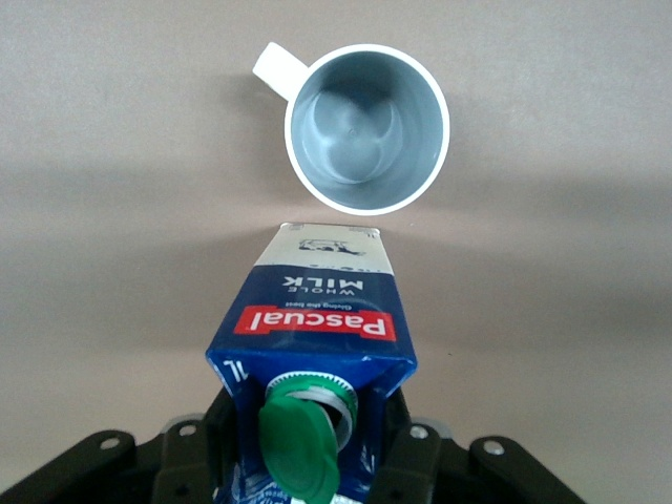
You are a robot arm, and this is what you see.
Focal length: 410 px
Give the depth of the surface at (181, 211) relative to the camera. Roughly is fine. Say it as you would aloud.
Thirty-one centimetres.
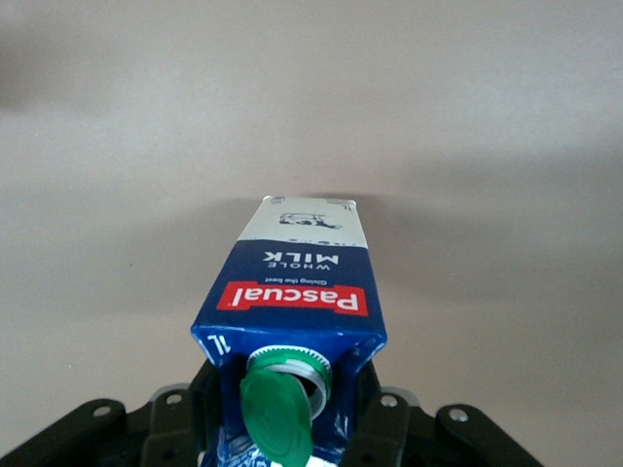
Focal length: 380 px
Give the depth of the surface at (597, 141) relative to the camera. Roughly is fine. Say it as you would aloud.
Thirty-eight centimetres.
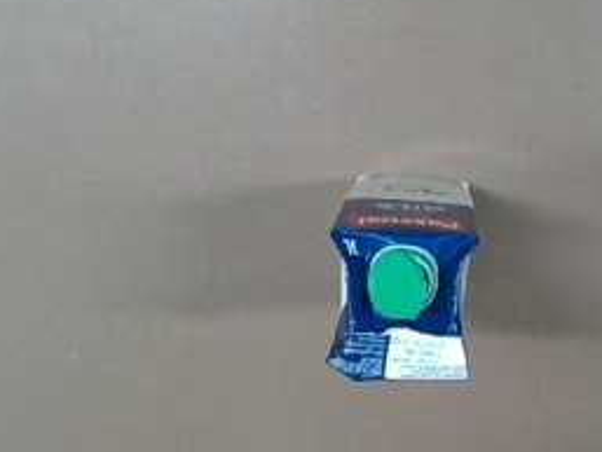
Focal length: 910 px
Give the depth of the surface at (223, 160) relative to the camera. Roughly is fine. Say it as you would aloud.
Sixty-three centimetres.
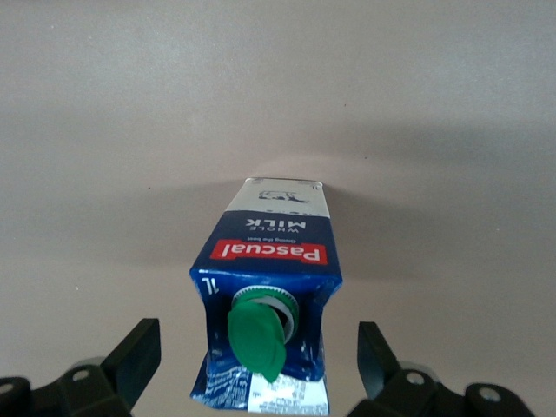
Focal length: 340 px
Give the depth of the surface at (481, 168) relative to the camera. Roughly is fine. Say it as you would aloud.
Thirty-two centimetres.
